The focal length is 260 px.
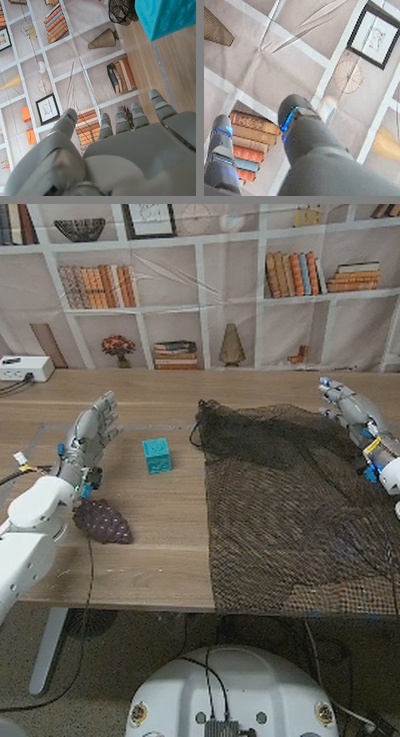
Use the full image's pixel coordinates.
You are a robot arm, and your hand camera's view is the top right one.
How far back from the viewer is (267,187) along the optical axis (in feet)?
1.717

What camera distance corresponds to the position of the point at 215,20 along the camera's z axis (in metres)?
0.503

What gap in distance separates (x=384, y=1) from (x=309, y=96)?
0.263 meters

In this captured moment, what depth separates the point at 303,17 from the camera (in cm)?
59.5

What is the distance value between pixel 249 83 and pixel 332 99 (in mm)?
181

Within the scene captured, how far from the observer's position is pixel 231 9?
523 mm

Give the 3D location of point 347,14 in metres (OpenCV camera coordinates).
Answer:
(0.084, -0.162, 0.643)

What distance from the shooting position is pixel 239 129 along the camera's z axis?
506 millimetres

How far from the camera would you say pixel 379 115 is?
2.153ft

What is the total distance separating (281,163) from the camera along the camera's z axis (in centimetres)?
54.2

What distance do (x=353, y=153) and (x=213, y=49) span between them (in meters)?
0.352

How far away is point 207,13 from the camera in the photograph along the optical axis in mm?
497

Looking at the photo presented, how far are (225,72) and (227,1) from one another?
133 millimetres

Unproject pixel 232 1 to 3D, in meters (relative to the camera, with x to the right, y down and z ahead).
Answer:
(-0.136, -0.181, 0.526)

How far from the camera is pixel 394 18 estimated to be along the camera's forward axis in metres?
0.696

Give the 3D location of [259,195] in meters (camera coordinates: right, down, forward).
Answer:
(-0.080, 0.177, 0.514)

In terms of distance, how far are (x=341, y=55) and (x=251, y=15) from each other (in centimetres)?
20.8
